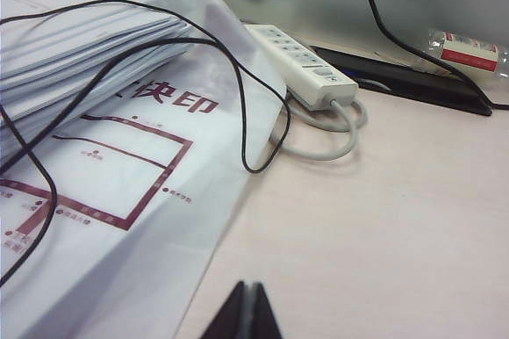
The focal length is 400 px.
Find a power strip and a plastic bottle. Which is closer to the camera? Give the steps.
Power strip: at (317, 83), depth ~ 42.0 cm
Plastic bottle: at (490, 64), depth ~ 58.1 cm
Comparison: 42.0 < 58.1
Answer: power strip
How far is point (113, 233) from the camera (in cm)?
23.8
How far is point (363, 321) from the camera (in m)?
0.248
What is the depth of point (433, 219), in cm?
34.1
